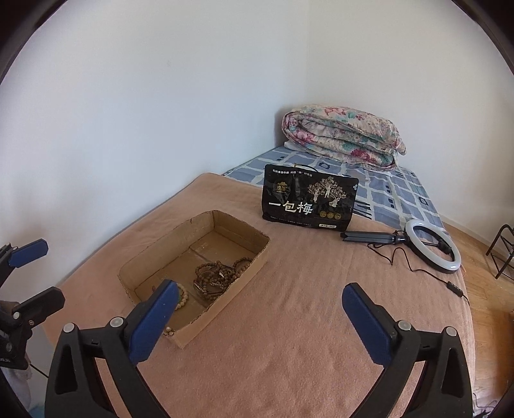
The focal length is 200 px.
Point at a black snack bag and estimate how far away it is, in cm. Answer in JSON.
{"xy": [310, 201], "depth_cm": 48.7}
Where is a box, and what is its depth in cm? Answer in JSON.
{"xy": [225, 301], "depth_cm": 29.9}
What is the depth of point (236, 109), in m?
0.750
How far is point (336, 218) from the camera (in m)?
0.482
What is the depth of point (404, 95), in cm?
93.7
